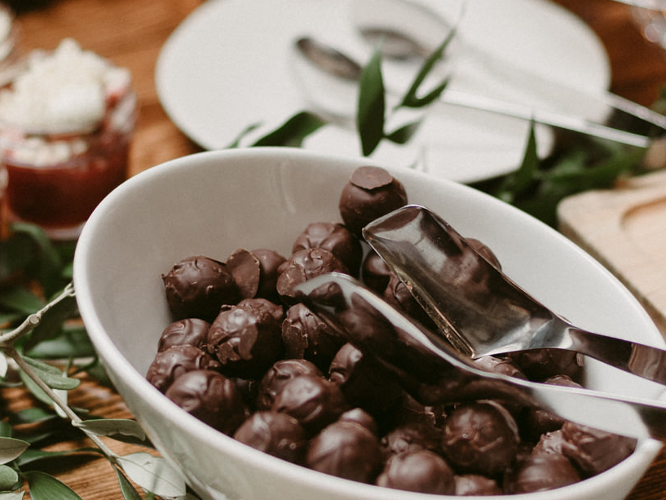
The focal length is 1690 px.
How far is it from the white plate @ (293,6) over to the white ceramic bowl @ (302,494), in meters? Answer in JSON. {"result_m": 0.461}
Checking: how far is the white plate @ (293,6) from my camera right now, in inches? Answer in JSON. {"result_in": 37.7}
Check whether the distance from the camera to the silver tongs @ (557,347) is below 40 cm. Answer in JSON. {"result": false}
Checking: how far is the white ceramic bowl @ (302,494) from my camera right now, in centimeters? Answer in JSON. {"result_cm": 55.8}
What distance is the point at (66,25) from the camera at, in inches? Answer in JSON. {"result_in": 39.0}
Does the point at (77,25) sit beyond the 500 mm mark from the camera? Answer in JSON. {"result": true}
